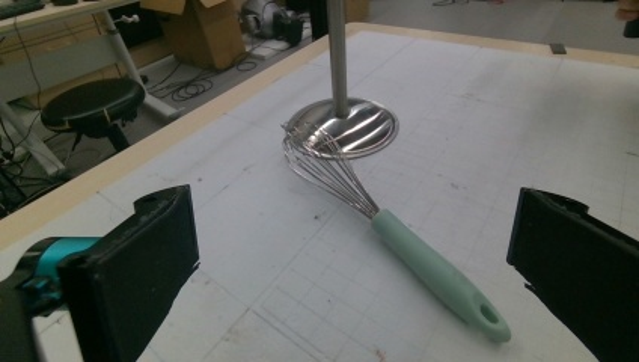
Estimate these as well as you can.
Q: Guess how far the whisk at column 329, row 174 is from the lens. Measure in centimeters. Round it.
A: 37
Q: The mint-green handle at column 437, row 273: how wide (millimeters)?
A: 24
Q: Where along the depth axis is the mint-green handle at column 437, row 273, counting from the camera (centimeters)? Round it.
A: 24
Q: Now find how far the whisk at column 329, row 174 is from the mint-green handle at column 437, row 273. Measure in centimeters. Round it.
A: 17
